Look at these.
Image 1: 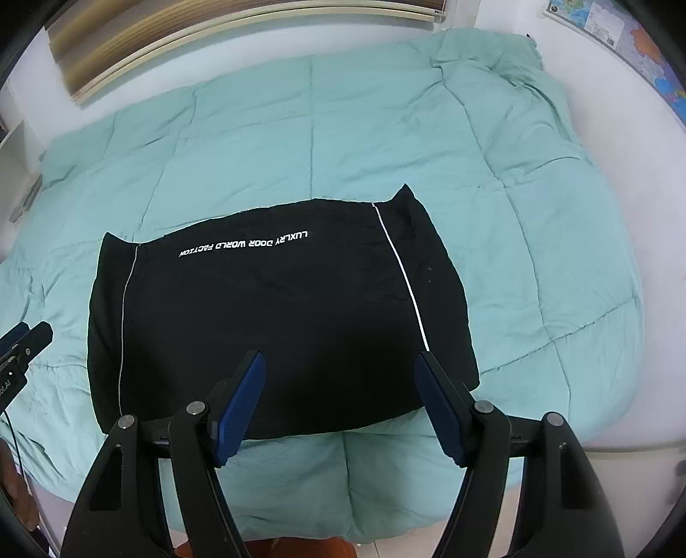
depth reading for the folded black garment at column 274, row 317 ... 34.4 centimeters
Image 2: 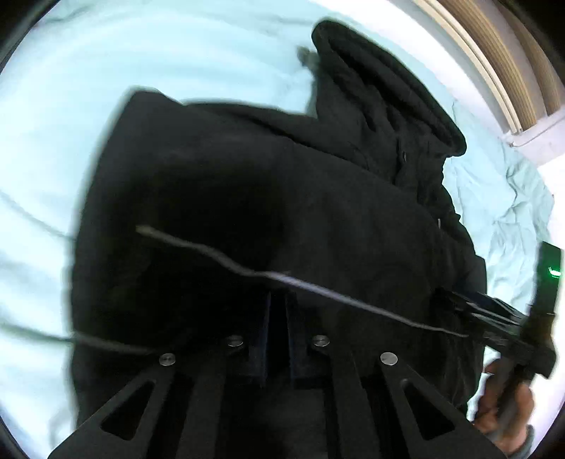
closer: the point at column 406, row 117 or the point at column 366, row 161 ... the point at column 366, row 161
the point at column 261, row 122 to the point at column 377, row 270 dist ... 13.3 centimeters
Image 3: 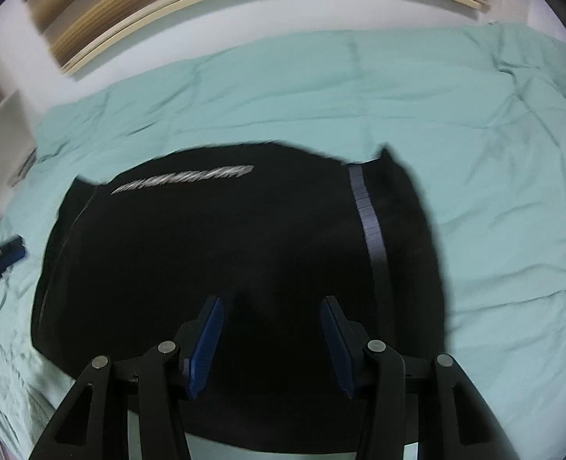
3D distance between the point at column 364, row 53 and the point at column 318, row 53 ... 10.7 centimeters
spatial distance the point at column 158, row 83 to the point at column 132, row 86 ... 13.8 centimeters
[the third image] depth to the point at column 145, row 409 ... 4.1 centimeters
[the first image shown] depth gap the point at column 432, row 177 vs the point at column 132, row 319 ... 13.7 centimeters
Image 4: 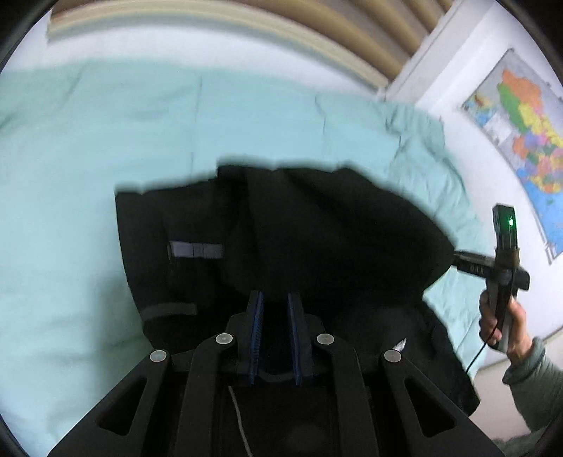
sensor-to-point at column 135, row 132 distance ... 29.1 centimeters
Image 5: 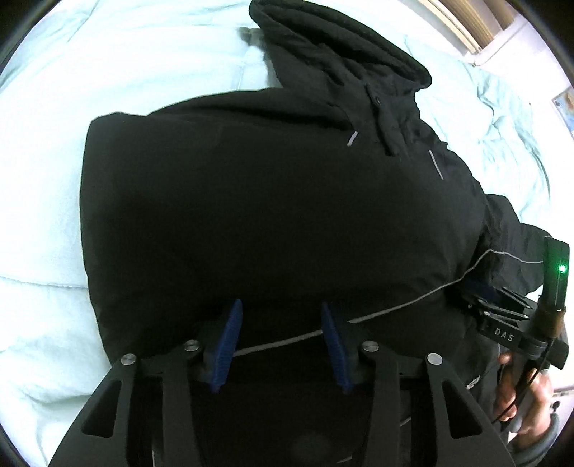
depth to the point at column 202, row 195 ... 11.5 centimeters
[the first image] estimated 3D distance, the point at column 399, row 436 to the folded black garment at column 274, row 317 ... 23.1 centimeters
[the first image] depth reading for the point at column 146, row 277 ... 36.9 centimeters
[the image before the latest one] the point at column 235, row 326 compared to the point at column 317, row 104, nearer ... the point at column 235, row 326
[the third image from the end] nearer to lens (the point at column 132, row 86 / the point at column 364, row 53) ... the point at column 364, row 53
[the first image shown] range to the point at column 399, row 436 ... 29.9 centimeters
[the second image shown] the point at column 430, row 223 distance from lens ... 17.8 centimeters
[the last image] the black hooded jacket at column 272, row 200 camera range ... 12.8 centimeters
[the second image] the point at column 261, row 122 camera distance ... 13.0 centimeters
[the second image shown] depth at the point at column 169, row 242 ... 9.3 centimeters
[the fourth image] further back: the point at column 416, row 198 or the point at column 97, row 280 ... the point at column 416, row 198
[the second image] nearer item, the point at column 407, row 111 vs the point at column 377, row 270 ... the point at column 377, row 270
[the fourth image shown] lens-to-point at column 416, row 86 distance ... 67.5 centimeters
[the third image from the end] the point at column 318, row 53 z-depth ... 43.3 centimeters
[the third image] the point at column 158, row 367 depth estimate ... 5.8 centimeters
